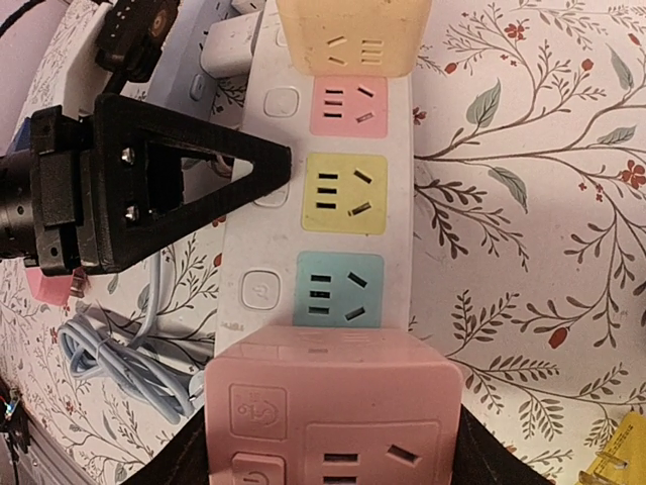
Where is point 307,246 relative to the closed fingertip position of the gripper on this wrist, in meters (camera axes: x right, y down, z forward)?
(-0.008, -0.050, 0.045)

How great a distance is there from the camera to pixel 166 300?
217 millimetres

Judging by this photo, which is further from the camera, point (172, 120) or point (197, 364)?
point (197, 364)

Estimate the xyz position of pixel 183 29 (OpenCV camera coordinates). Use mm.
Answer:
(-101, -151, 200)

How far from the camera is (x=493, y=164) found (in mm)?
155

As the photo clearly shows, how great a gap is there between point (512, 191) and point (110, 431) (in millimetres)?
345

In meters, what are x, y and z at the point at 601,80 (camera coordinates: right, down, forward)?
(0.156, -0.090, 0.136)

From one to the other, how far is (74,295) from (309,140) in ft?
0.89

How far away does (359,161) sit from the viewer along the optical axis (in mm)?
141

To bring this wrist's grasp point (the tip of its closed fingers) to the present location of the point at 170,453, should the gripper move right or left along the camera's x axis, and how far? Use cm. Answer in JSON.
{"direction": "left", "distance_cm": 3.9}

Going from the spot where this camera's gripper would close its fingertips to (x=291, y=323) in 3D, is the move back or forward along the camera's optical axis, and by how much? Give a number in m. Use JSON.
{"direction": "forward", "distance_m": 0.038}

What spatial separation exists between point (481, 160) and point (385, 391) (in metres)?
0.13

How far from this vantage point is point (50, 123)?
3.69 inches

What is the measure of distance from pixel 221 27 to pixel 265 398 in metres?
0.24

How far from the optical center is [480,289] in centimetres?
15.0

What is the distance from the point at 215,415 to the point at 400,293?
0.08 m

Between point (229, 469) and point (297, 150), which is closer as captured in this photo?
point (229, 469)

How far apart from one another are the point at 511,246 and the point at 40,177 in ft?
0.66

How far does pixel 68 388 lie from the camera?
0.26m

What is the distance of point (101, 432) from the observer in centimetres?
23.2

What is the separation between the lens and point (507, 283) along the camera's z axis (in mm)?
146

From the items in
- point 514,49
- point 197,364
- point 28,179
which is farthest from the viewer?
point 197,364

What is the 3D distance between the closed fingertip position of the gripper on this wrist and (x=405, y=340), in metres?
0.03

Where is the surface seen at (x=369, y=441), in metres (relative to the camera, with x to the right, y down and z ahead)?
(0.010, 0.044, 0.066)

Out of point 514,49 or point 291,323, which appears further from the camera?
point 514,49

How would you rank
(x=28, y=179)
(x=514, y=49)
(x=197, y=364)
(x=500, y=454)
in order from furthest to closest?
(x=197, y=364) → (x=514, y=49) → (x=28, y=179) → (x=500, y=454)

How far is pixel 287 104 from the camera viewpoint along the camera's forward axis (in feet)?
0.49
